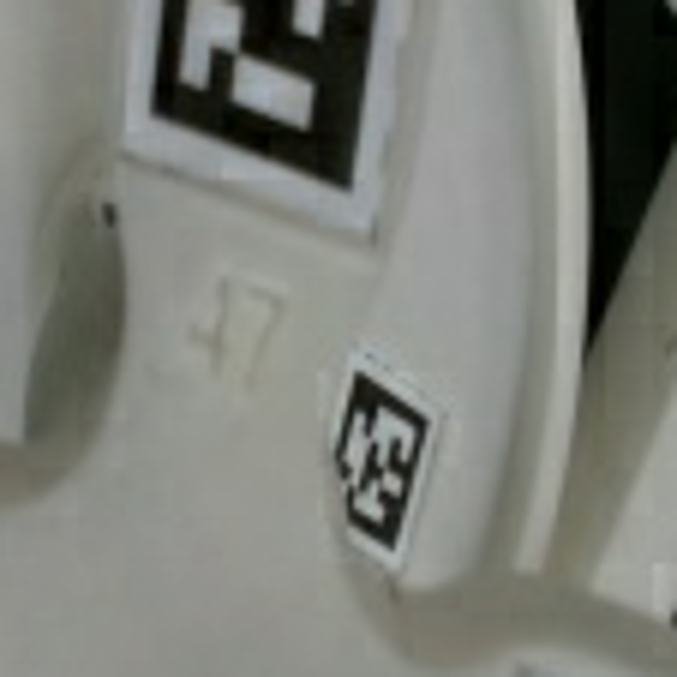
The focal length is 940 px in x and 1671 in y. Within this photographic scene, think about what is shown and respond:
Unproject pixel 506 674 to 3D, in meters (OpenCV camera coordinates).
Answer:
(0.017, 0.020, 0.101)

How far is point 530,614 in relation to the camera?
106mm

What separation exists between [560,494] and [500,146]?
49 millimetres

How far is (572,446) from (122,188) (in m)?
0.172

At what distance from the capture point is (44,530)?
9.2 cm

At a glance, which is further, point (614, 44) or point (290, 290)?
point (614, 44)

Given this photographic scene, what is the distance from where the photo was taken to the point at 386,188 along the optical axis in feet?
0.303

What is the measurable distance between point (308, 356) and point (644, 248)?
0.168 metres

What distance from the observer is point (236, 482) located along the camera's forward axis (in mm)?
94

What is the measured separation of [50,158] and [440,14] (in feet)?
0.291

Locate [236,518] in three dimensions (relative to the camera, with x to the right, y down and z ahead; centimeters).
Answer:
(-1.0, 1.0, 9.4)

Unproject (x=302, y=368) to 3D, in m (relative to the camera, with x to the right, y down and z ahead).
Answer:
(-0.004, 0.002, 0.093)

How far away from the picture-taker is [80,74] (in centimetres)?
19.6

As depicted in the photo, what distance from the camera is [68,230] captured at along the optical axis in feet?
0.639

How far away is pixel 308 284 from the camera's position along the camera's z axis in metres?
0.092

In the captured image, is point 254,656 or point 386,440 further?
point 386,440

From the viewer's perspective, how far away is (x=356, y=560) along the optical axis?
101 millimetres

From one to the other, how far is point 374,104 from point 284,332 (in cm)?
1.5

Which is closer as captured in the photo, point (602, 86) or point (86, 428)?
point (86, 428)

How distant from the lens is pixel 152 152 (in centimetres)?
8.8

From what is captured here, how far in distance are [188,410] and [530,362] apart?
15.2cm
